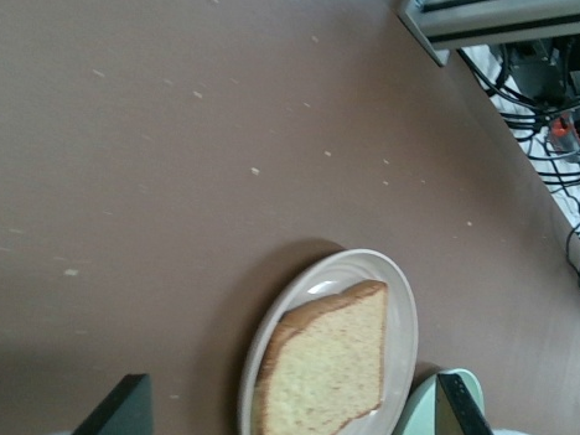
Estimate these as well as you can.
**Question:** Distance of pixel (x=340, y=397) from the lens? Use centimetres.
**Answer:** Roughly 38.4 centimeters

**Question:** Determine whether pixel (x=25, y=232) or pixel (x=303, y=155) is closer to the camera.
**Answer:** Pixel (x=25, y=232)

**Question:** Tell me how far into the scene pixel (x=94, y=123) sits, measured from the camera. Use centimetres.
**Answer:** Roughly 25.2 centimeters

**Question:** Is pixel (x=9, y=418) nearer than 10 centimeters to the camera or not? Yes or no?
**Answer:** No

